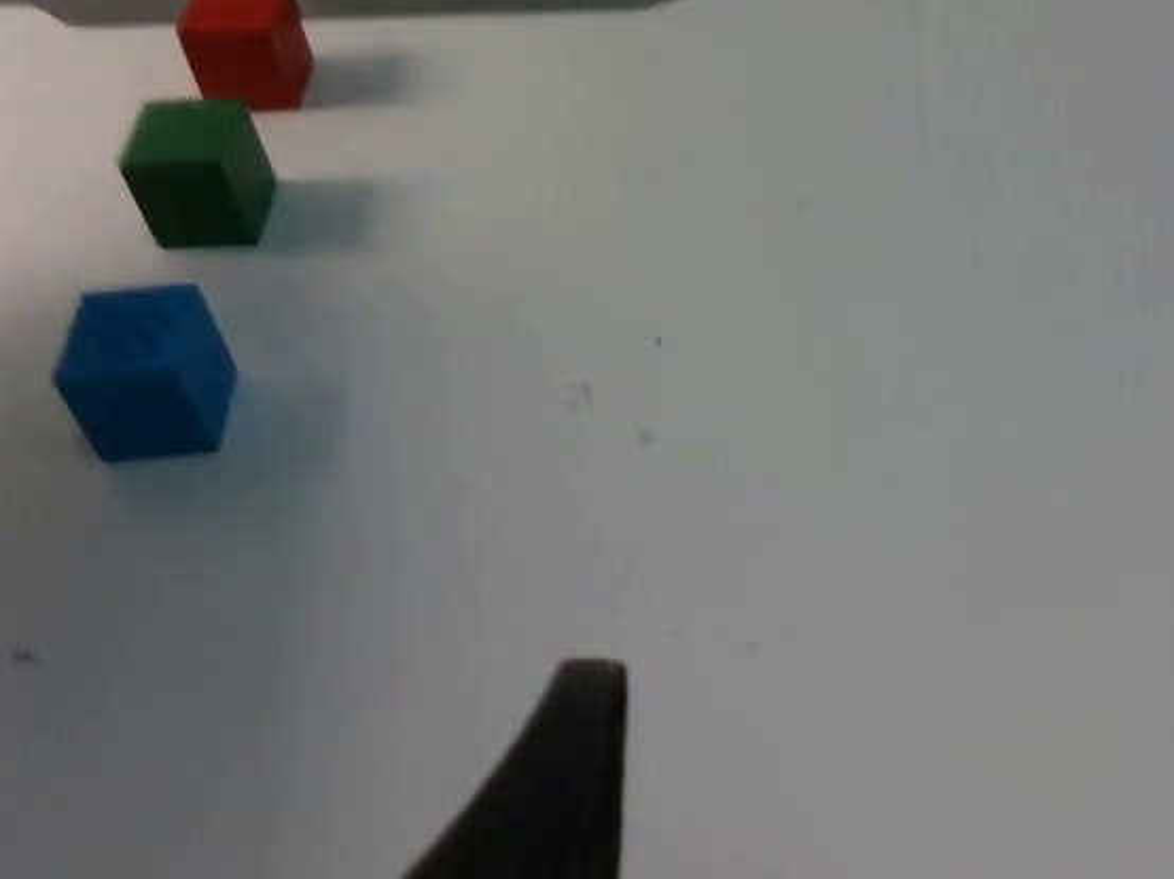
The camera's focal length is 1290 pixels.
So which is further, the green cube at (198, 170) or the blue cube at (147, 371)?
The green cube.
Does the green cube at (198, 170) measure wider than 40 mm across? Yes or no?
Yes.
